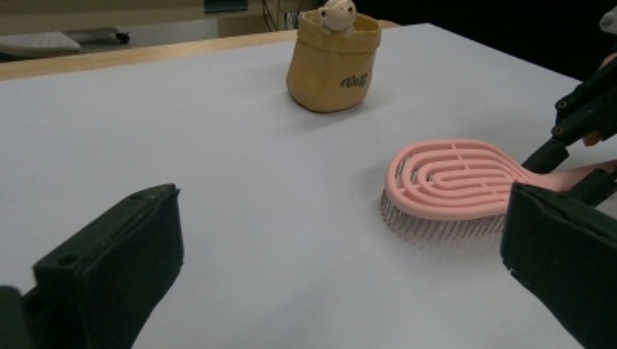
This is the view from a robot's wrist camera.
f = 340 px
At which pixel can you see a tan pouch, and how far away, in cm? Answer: (334,62), 29.3 centimetres
